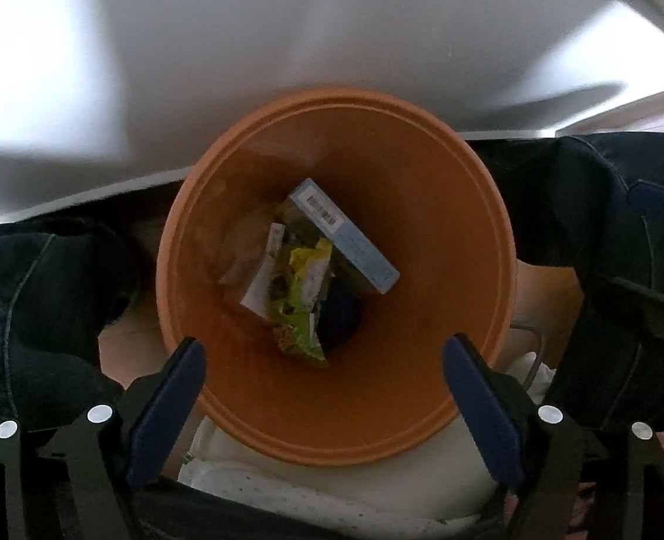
Prompt: Say the depth of the blue box at <354, 243>. Use cm. Roughly is fine.
Response: About 36 cm.

Prompt: How far is the green snack wrapper at <299, 289> away from the blue box at <354, 243>? Use cm. Roughly is fine.
Response: About 7 cm.

Prompt: The green snack wrapper at <299, 289> vs the orange bin at <440, 218>: is the first one farther from the camera?
Response: Yes.

